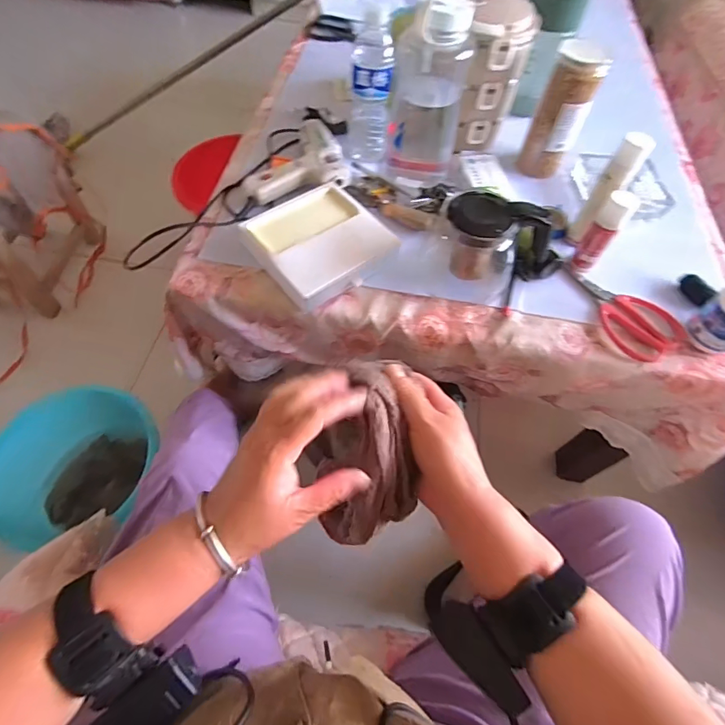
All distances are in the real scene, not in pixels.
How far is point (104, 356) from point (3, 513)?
1.987 feet

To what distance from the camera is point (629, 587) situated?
41.4cm

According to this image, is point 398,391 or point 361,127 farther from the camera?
point 361,127

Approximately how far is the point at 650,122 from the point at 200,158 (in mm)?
947

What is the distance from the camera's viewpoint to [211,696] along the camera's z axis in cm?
35.3

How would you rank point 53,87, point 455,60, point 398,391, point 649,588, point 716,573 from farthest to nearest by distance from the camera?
point 53,87 → point 716,573 → point 455,60 → point 649,588 → point 398,391

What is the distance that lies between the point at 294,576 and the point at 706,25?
1795 mm

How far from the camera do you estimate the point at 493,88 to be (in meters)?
0.658

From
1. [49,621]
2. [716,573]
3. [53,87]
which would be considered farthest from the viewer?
[53,87]

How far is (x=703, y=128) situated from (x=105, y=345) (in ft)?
5.582

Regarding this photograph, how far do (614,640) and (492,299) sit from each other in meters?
0.412

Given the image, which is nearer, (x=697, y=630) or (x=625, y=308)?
(x=625, y=308)

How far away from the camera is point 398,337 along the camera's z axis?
58.5 cm

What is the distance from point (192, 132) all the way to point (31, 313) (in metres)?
0.714

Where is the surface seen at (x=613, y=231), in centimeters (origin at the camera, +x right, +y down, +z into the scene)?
(32.3, -17.1, 56.9)

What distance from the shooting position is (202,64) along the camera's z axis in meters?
1.250

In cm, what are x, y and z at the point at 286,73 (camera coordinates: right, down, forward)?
(-15.9, -60.9, 89.8)

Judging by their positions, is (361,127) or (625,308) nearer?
(625,308)

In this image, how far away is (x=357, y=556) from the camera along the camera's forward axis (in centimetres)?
97.7

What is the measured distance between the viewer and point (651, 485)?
736 mm

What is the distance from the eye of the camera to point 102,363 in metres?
1.217

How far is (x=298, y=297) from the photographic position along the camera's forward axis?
0.552m

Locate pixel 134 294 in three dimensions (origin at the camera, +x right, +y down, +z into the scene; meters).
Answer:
(-0.664, -0.200, 1.249)
